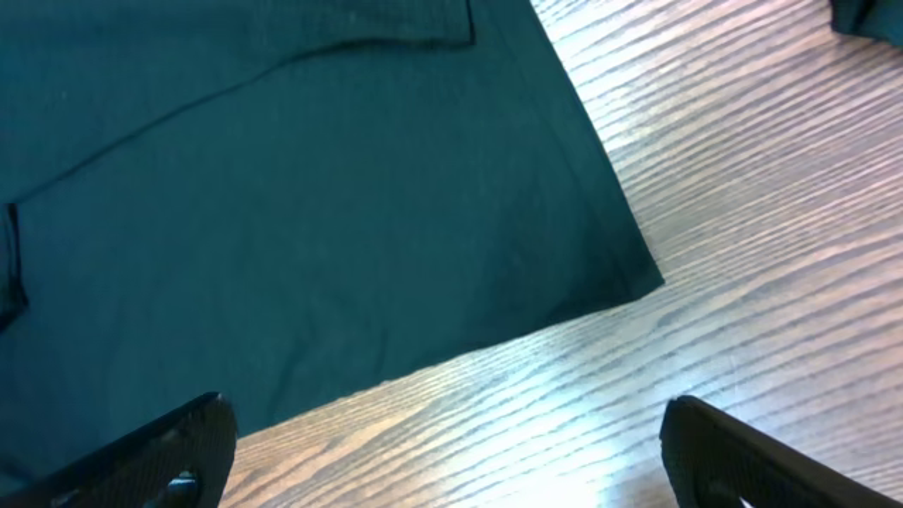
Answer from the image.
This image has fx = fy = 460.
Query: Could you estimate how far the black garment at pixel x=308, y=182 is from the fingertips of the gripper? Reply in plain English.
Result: Measured from the fingertips, the black garment at pixel x=308, y=182 is 22.9 centimeters away.
